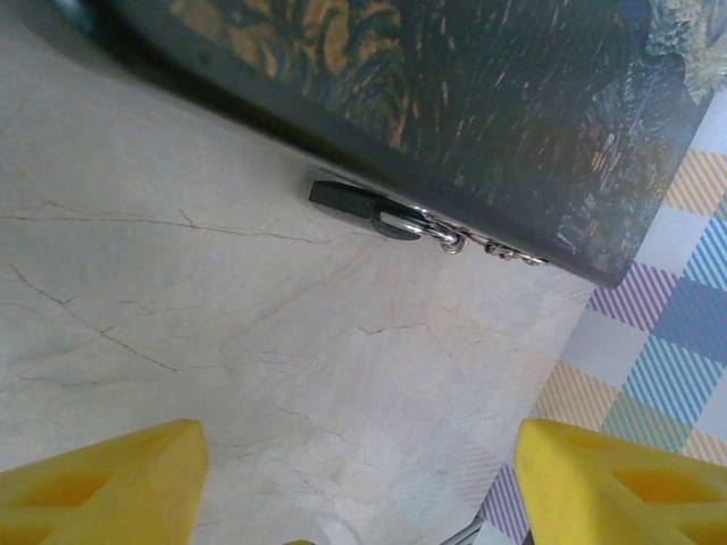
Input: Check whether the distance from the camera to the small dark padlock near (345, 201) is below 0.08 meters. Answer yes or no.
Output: no
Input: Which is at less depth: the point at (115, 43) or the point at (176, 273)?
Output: Between the point at (115, 43) and the point at (176, 273), the one that comes first in depth is the point at (115, 43).
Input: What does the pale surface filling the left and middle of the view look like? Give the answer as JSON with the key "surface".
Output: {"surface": "pale grey-beige, marble-like, with thin brownish veins"}
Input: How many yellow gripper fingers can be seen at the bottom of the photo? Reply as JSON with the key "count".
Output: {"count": 2}
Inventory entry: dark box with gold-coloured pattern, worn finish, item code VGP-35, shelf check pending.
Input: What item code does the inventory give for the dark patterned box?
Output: Item code VGP-35
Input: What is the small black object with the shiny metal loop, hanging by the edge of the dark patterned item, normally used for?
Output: It looks like a padlock, which is normally used to lock something shut.
